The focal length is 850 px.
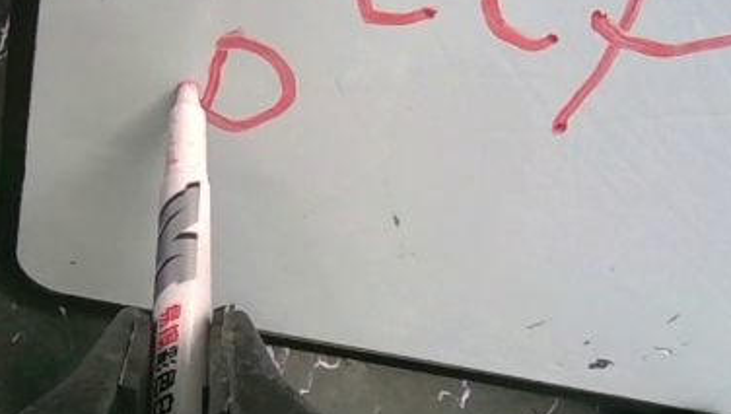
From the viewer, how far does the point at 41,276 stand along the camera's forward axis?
0.226 metres

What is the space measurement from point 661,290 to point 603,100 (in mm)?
74

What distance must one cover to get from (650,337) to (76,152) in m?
0.172

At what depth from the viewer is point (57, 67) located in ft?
0.581

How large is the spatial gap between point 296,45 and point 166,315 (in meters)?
0.069

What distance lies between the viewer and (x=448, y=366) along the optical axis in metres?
0.267

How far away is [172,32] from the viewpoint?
0.174m

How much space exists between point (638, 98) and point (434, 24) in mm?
50

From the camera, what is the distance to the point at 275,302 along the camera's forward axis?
0.241 metres

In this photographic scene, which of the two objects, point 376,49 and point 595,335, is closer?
point 376,49

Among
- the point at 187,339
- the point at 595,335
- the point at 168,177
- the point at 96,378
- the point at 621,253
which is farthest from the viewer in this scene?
the point at 595,335

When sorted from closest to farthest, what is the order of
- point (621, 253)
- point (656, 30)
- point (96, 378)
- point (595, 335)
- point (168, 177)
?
point (96, 378)
point (168, 177)
point (656, 30)
point (621, 253)
point (595, 335)

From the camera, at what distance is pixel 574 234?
22.7cm

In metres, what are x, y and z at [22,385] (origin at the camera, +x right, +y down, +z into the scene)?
(-0.108, 0.056, 0.250)

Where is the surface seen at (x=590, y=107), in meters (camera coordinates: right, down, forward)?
(0.048, -0.022, 0.196)

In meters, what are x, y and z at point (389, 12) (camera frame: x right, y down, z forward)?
(0.004, -0.039, 0.175)

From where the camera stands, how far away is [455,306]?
9.67 inches

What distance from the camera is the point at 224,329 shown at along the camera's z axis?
0.129 metres

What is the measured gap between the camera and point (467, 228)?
0.223m

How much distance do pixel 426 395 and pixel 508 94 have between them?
136mm

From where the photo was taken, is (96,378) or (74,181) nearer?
(96,378)

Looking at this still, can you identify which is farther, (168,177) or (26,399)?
(26,399)

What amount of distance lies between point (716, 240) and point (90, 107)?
160 millimetres
